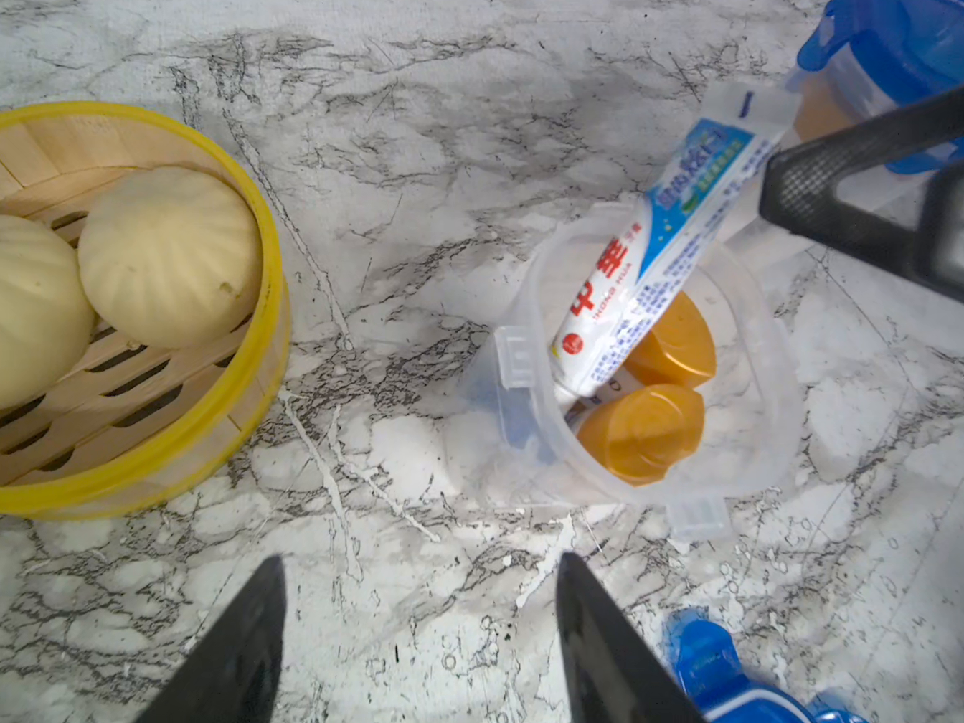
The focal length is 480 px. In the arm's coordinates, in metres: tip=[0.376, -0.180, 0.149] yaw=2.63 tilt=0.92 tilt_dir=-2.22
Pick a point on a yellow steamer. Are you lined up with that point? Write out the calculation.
Yellow steamer: at (79, 489)
Spot straight below the gripper: (358, 559)
Gap right in the picture ≈ -0.097 m
Gap up in the picture ≈ 0.021 m
Picture right, in the arm's axes = (cos(yaw), sin(yaw)) = (cos(2.63), sin(2.63)) = (-0.872, 0.490)
Picture up, in the arm's axes = (-sin(yaw), cos(yaw)) = (-0.490, -0.872)
Move = gap right × picture right + gap up × picture up = -0.097 × (-0.872, 0.490) + 0.021 × (-0.490, -0.872) = (0.074, -0.066) m
Target = tip + move = (0.376, -0.180) + (0.074, -0.066) = (0.450, -0.246) m
Length of the move = √(0.074² + (-0.066)²) = 0.099 m
Lined up (within 0.02 m)? 0.099 ≥ 0.02, so no
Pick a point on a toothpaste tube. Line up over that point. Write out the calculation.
Toothpaste tube: at (646, 261)
Spot straight below the gripper: (358, 559)
Gap right in the picture ≈ 0.060 m
Gap up in the picture ≈ 0.068 m
Picture right, in the arm's axes = (cos(yaw), sin(yaw)) = (cos(2.63), sin(2.63)) = (-0.872, 0.490)
Picture up, in the arm's axes = (-sin(yaw), cos(yaw)) = (-0.490, -0.872)
Move = gap right × picture right + gap up × picture up = 0.060 × (-0.872, 0.490) + 0.068 × (-0.490, -0.872) = (-0.086, -0.030) m
Target = tip + move = (0.376, -0.180) + (-0.086, -0.030) = (0.290, -0.210) m
Length of the move = √((-0.086)² + (-0.030)²) = 0.091 m
Lined up before the move (within 0.02 m)? 0.091 ≥ 0.02, so no
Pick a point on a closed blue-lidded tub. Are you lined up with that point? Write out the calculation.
Closed blue-lidded tub: at (915, 60)
Spot straight below the gripper: (358, 559)
Gap right in the picture ≈ 0.196 m
Gap up in the picture ≈ 0.164 m
Picture right, in the arm's axes = (cos(yaw), sin(yaw)) = (cos(2.63), sin(2.63)) = (-0.872, 0.490)
Picture up, in the arm's axes = (-sin(yaw), cos(yaw)) = (-0.490, -0.872)
Move = gap right × picture right + gap up × picture up = 0.196 × (-0.872, 0.490) + 0.164 × (-0.490, -0.872) = (-0.251, -0.047) m
Target = tip + move = (0.376, -0.180) + (-0.251, -0.047) = (0.125, -0.227) m
Length of the move = √((-0.251)² + (-0.047)²) = 0.255 m
Lined up (within 0.02 m)? 0.255 ≥ 0.02, so no
